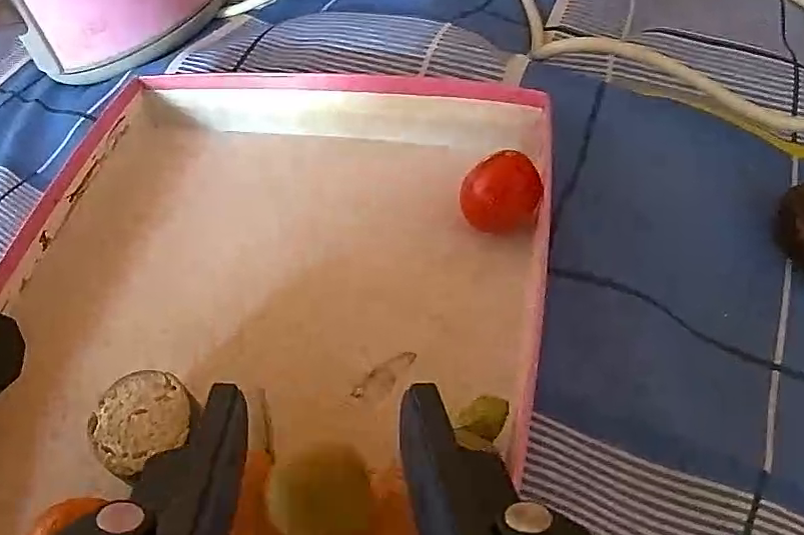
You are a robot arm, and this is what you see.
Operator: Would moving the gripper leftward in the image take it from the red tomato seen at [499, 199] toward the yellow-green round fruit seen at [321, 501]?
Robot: Yes
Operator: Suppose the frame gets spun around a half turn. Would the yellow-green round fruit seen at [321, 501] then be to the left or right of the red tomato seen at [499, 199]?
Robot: Right
